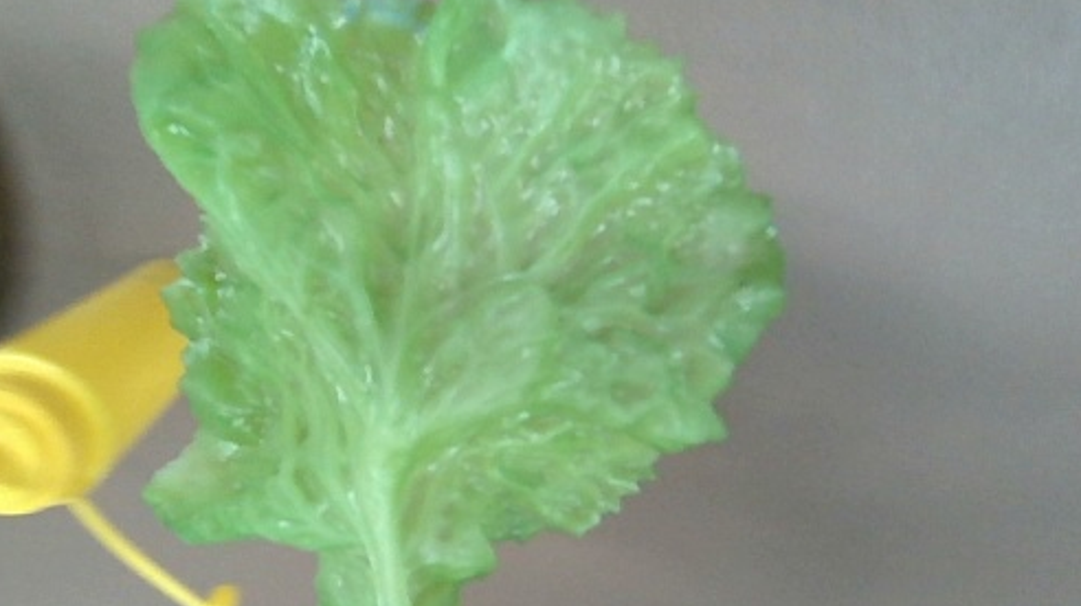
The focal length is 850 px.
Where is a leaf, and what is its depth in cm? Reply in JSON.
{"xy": [451, 301], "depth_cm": 15.5}
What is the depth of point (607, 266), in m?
0.160
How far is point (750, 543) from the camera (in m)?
0.394
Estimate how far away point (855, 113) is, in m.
0.320
